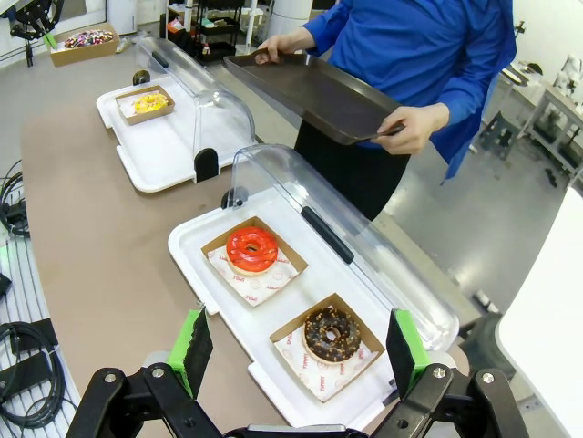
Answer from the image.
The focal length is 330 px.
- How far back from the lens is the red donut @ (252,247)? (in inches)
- 22.4 inches.
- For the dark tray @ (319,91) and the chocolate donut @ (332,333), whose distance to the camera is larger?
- The dark tray.
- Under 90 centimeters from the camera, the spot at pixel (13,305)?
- Yes.
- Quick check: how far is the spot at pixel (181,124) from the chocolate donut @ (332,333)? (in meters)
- 0.630 meters.
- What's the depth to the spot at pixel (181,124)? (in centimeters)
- 79.8 centimeters.
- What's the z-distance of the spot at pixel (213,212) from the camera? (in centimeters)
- 61.0 centimeters.
